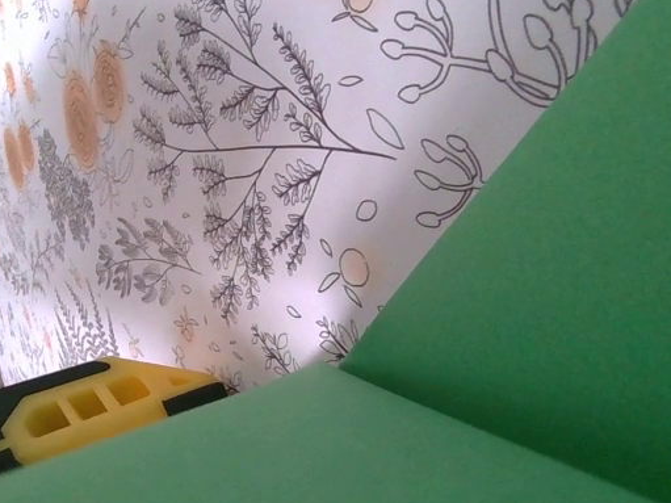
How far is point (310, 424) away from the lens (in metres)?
0.085

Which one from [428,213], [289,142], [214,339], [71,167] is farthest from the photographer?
[71,167]

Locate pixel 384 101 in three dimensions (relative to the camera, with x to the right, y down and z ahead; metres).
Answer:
(0.009, -0.029, 0.099)

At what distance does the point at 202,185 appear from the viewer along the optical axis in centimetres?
15.7

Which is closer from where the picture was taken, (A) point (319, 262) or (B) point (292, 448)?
(B) point (292, 448)

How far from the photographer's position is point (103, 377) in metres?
0.151

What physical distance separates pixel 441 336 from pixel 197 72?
10.7 centimetres

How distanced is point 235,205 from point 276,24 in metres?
0.050

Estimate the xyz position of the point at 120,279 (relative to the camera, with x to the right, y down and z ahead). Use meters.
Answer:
(-0.097, 0.012, 0.229)

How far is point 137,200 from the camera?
19.7 centimetres

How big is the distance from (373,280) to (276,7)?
6.6cm

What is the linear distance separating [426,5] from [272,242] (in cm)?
6.9

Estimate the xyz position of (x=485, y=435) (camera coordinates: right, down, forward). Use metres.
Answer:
(0.023, 0.028, 0.077)

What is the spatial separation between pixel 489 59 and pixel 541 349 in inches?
1.80

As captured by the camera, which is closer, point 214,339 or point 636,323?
point 636,323

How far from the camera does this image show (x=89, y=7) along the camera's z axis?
0.639 ft

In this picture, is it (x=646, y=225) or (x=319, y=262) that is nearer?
(x=646, y=225)

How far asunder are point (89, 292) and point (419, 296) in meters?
0.232

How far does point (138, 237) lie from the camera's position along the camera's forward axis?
20.3cm

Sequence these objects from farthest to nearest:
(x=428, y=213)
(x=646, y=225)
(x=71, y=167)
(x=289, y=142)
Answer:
(x=71, y=167), (x=289, y=142), (x=428, y=213), (x=646, y=225)

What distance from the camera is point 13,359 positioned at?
1.696 ft

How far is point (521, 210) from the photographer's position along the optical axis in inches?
2.88

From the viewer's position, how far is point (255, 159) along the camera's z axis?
0.440ft
